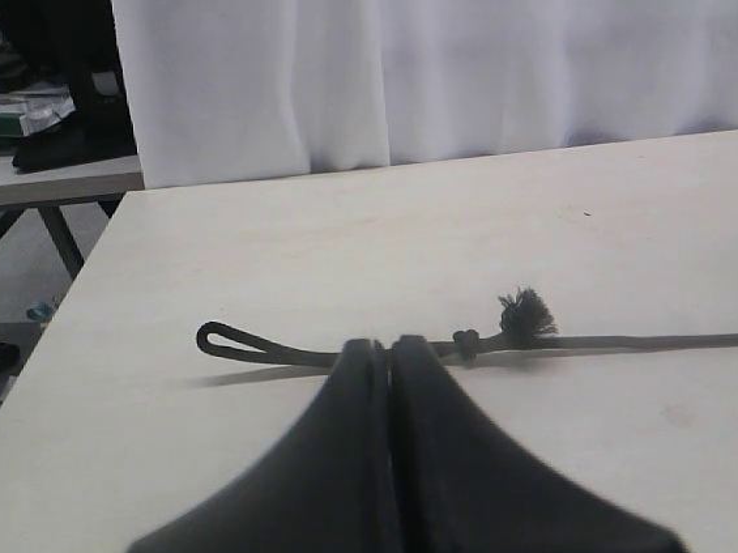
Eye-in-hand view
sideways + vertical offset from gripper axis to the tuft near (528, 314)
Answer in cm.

9.7 cm to the right, 12.9 cm down.

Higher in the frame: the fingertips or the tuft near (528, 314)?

The tuft near (528, 314).

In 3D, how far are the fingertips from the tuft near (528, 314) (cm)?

33.4 cm.

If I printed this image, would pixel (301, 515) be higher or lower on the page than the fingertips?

Lower.

